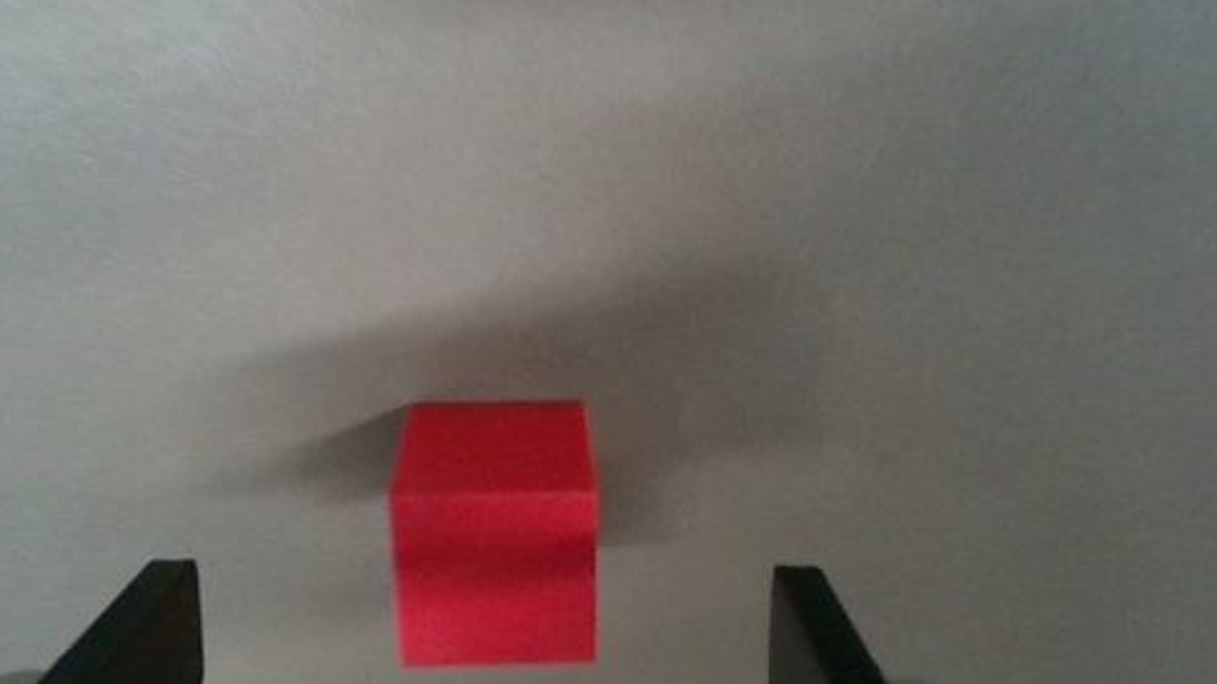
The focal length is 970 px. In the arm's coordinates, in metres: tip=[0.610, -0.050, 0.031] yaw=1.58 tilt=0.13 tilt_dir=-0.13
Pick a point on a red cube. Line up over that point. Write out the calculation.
Red cube: at (499, 539)
Where the gripper would land: (485, 625)
Gap right in the image ≈ 0.003 m
Gap up in the image ≈ 0.018 m
Image right, in the arm's axes = (cos(yaw), sin(yaw)) = (cos(1.58), sin(1.58)) = (-0.009, 1.000)
Image up, in the arm's axes = (-sin(yaw), cos(yaw)) = (-1.000, -0.009)
Move = gap right × image right + gap up × image up = 0.003 × (-0.009, 1.000) + 0.018 × (-1.000, -0.009) = (-0.018, 0.003) m
Target = tip + move = (0.610, -0.050) + (-0.018, 0.003) = (0.592, -0.047) m
Length of the move = √((-0.018)² + 0.003²) = 0.018 m
Lined up before moving (within 0.02 m)? 0.018 < 0.02, so yes
